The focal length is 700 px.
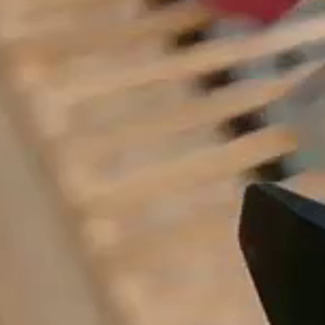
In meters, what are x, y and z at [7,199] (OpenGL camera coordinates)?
(-0.107, -0.027, -0.482)

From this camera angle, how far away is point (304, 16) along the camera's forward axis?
0.449m

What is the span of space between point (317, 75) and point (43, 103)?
0.143m

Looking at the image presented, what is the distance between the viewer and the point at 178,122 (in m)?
0.359

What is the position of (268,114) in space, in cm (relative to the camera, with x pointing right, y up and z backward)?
(5.2, 2.6, -39.1)

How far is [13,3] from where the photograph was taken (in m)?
0.342

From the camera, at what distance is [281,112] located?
39.5cm

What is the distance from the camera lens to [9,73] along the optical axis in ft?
1.082

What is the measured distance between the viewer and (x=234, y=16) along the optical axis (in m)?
0.397

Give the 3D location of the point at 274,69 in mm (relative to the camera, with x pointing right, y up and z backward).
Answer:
(59, 52, -414)

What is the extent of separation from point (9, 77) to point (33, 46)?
0.069 feet

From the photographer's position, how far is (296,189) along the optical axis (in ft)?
1.241

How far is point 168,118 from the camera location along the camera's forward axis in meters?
0.358

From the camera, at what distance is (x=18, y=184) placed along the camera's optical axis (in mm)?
490
